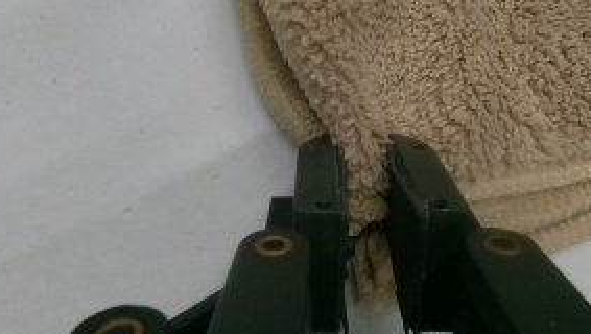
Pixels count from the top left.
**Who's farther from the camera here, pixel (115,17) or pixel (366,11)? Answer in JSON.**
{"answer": "pixel (115,17)"}

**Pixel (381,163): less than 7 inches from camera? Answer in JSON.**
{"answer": true}

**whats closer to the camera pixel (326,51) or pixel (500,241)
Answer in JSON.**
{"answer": "pixel (500,241)"}

